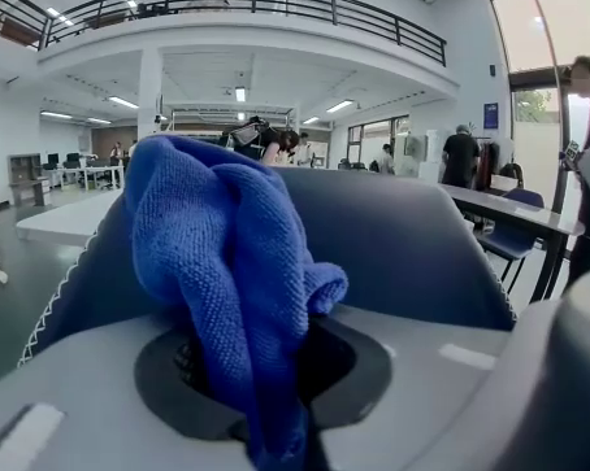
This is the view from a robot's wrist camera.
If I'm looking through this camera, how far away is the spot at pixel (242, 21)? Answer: 1.5 meters
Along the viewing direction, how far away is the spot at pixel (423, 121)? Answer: 3.8 meters
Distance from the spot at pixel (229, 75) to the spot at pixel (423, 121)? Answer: 4.5 meters
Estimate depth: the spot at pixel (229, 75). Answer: 3.0 meters
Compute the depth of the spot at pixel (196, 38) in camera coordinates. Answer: 1.5 meters
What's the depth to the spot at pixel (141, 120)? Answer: 1.8 meters
